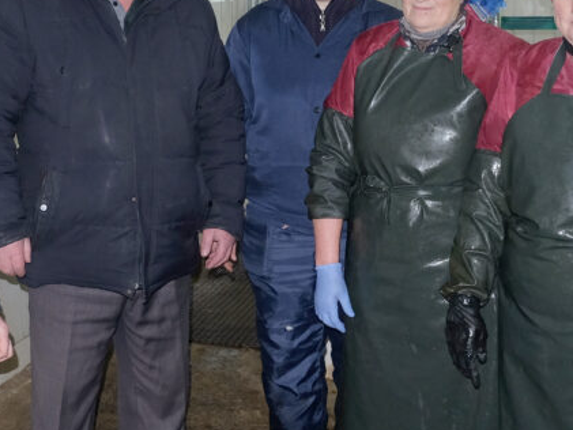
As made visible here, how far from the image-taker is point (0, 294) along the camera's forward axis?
3120 millimetres

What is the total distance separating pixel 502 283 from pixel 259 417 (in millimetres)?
1356

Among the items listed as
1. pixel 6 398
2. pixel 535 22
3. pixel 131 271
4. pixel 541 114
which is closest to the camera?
pixel 541 114

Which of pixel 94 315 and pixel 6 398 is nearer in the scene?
pixel 94 315

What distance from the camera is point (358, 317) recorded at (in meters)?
2.05

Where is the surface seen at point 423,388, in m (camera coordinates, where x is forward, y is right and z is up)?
(1.98, 0.29, -0.36)

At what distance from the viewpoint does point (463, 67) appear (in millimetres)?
1908

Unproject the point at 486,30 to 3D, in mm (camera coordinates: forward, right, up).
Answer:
(1951, 432, 397)

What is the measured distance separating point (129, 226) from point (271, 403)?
0.67 meters

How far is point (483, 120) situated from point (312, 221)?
21.1 inches

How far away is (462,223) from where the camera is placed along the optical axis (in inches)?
72.6

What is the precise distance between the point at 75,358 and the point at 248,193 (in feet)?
1.96

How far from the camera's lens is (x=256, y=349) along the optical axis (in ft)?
11.5

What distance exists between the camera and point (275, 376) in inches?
93.8

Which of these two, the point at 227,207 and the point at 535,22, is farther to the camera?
the point at 535,22

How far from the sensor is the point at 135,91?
78.8 inches

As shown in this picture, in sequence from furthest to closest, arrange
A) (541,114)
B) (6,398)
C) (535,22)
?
(535,22) > (6,398) > (541,114)

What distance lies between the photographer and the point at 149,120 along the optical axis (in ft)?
6.63

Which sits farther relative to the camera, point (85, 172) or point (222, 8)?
point (222, 8)

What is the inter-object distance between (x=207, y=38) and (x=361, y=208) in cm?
54

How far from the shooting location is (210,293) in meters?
4.24

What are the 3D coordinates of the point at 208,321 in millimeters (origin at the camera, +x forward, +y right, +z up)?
(3855, -317, -433)

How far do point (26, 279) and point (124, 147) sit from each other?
359mm
